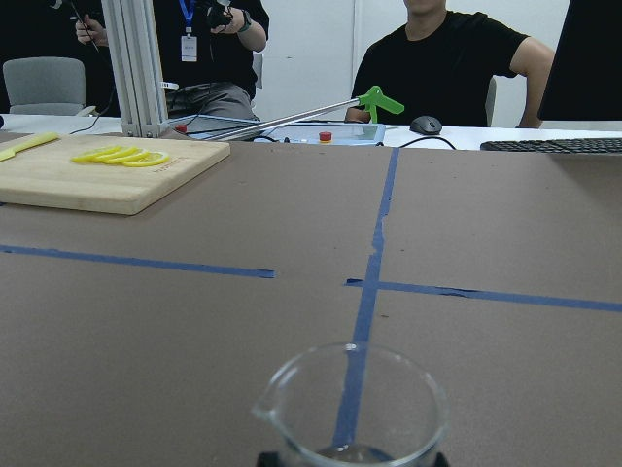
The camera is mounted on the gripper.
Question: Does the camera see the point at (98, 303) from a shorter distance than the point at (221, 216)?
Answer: Yep.

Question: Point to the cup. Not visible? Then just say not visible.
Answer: (352, 409)

